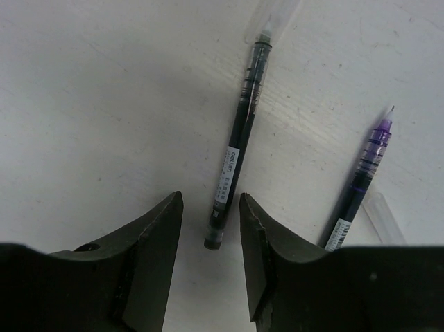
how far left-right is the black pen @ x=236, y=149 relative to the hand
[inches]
0.5in right
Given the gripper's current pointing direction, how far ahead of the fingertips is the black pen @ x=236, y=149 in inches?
approx. 0.6in
